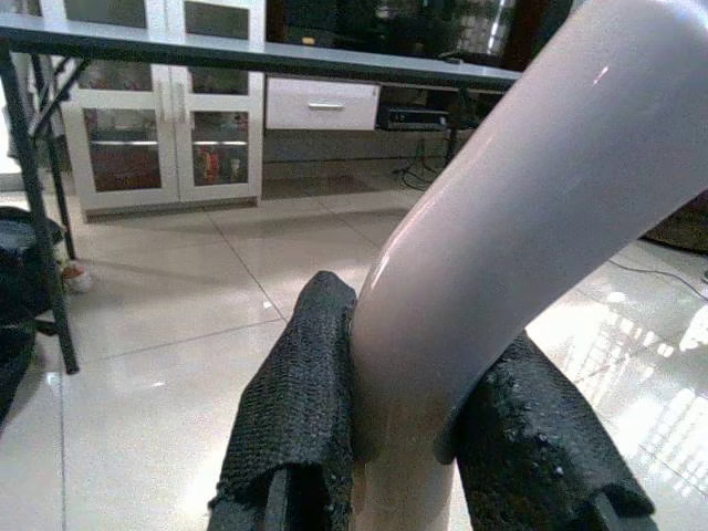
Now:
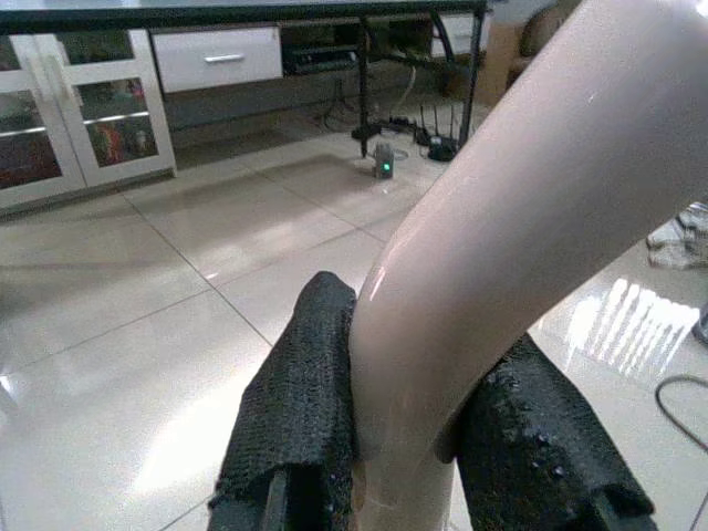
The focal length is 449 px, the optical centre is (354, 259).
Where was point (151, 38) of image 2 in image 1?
[266, 80]
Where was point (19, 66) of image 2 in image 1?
[150, 89]
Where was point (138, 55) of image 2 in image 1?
[252, 93]
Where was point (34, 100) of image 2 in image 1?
[156, 118]
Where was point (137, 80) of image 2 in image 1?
[245, 114]
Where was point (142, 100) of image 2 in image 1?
[245, 132]
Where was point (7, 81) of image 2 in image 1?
[136, 99]
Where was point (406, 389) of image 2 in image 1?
moved
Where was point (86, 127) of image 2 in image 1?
[192, 148]
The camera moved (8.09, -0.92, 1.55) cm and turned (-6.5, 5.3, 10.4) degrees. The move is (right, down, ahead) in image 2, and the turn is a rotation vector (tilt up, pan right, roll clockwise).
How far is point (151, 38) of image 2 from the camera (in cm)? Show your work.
In image 1: (266, 80)
Lens distortion: small
Corrected for the turn = (266, 80) rotated by (6.5, -5.3, -10.4) degrees = (178, 37)
Disparity in x = 178 − 151 = 27 px
Pixels from centre = 178 − 354 = -176 px
Depth = (focal length × move right − pixels from centre × move ahead) / disparity = (449 × 8.09 − (-176) × 1.55) / 27 = (3632.41 − (-272.8)) / 27 = 3905.21 / 27 = 144.6 cm
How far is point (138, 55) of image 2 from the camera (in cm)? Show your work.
In image 1: (252, 93)
Lens distortion: small
Corrected for the turn = (252, 93) rotated by (6.5, -5.3, -10.4) degrees = (165, 54)
Disparity in x = 165 − 138 = 27 px
Pixels from centre = 165 − 354 = -189 px
Depth = (focal length × move right − pixels from centre × move ahead) / disparity = (449 × 8.09 − (-189) × 1.55) / 27 = (3632.41 − (-292.95)) / 27 = 3925.36 / 27 = 145.4 cm
